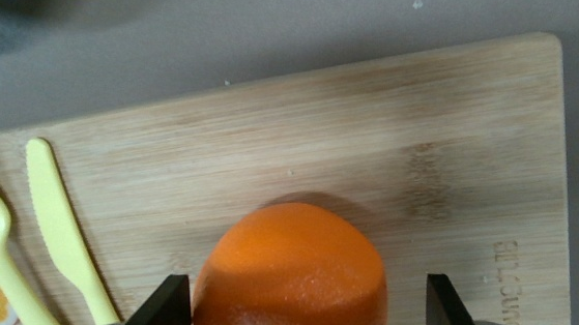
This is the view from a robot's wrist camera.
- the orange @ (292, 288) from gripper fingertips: 0.033 meters.
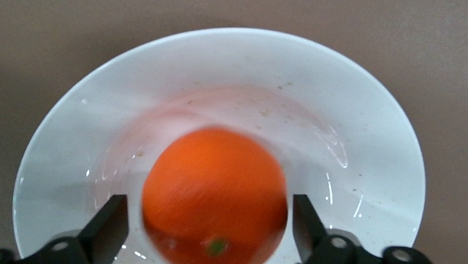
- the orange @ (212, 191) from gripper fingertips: 0.040 meters.
